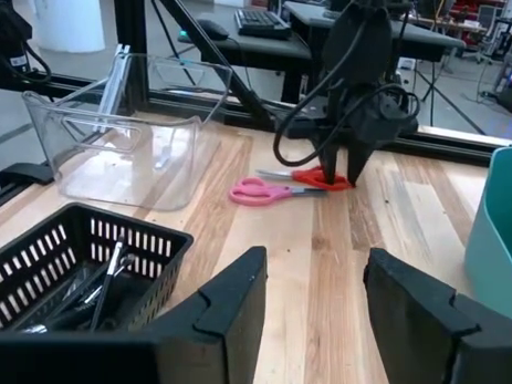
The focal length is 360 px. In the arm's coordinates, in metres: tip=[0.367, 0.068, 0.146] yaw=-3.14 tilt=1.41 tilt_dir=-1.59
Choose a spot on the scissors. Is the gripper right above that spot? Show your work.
Scissors: at (292, 185)
Going straight down, the gripper lands: below the image
Offset right in the image: about 0.022 m
Offset up in the image: about 0.341 m
Image right, in the arm's axes = (cos(yaw), sin(yaw)) = (cos(-3.14), sin(-3.14)) = (-1.000, -0.002)
Image up, in the arm's axes = (-sin(yaw), cos(yaw)) = (0.002, -1.000)
Move = offset right * image right + offset up * image up = 0.022 * (-1.000, -0.002) + 0.341 * (0.002, -1.000) = (-0.021, -0.341) m
Target = tip + move = (0.367, 0.068) + (-0.021, -0.341) = (0.346, -0.273) m
Length of the move = sqrt((-0.021)^2 + (-0.341)^2) = 0.342 m
Lined up (within 0.02 m)? 0.342 >= 0.02, so no
